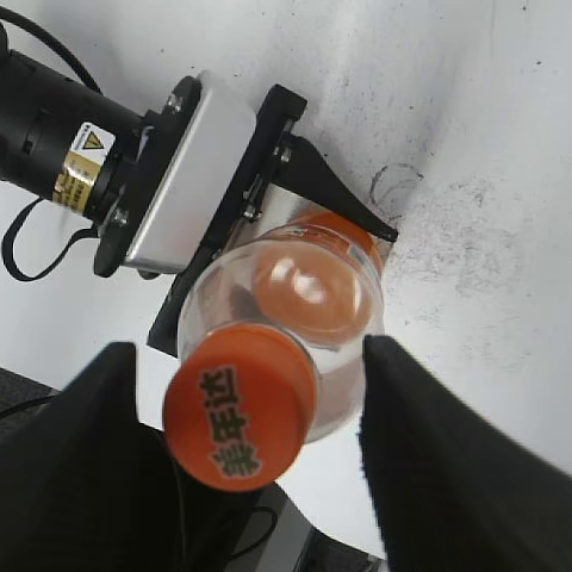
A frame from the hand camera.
1. Quick one: the cap seen at (241, 399) or the bottle seen at (278, 316), which is farther out from the camera? Reply in plain English.
The bottle.
2. How wide is the cap seen at (241, 399) from the gripper's point of view, in cm? Reply in plain English.
It measures about 2.6 cm.
